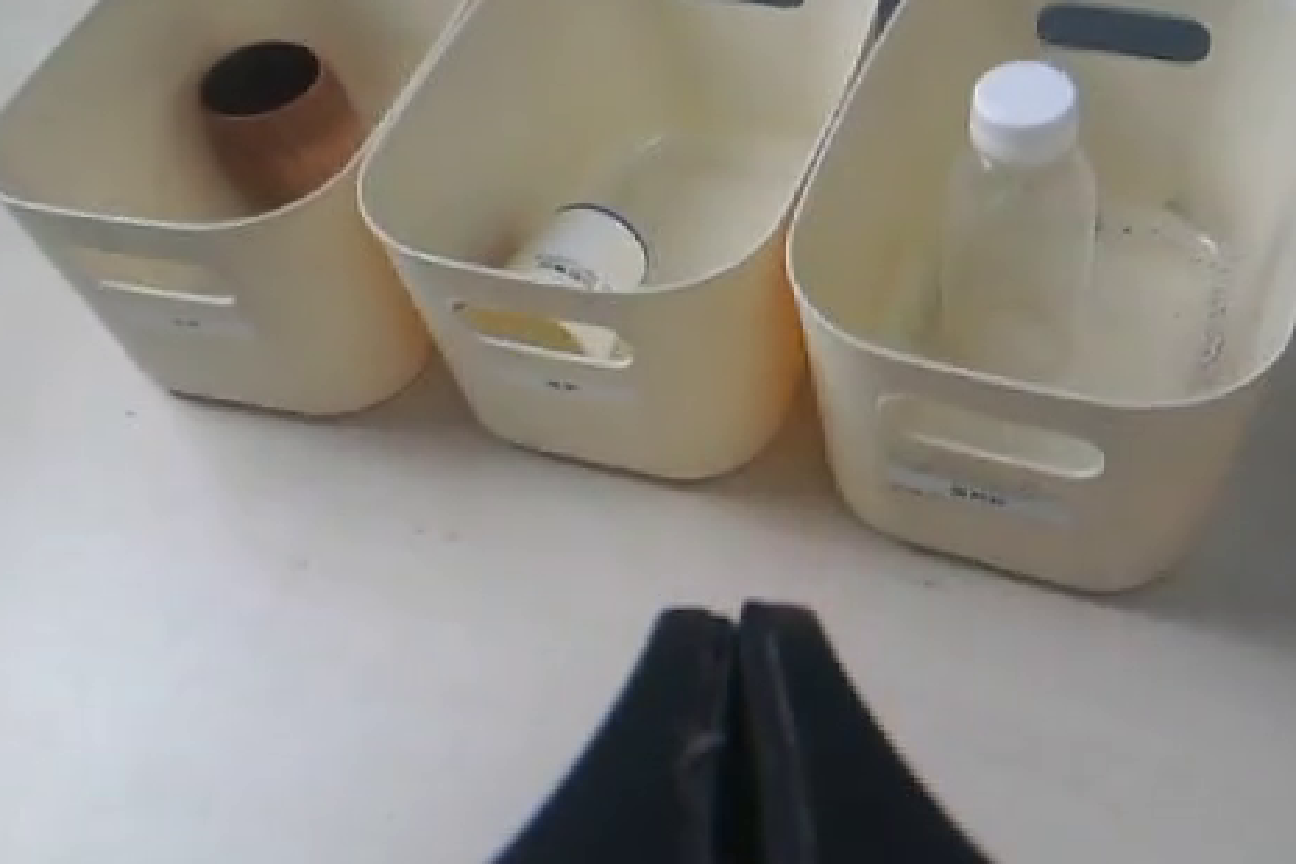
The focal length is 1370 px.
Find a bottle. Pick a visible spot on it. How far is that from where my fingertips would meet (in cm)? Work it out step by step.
Where the fingertips would meet: pixel (739, 703), depth ≈ 12.0 cm
Bottle: pixel (1018, 216), depth ≈ 54.4 cm
Ahead = object depth - fingertip depth = 54.4 - 12.0 = 42.4 cm
Right of the fingertips ≈ 10.9 cm
Down from the fingertips ≈ -8.0 cm
Straight-line distance = sqrt(ahead^2 + right^2 + down^2) = sqrt(42.4^2 + 10.9^2 + (-8.0)^2) = 44.5 cm
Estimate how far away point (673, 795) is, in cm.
8.5
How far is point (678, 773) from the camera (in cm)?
8.8
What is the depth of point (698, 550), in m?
0.579
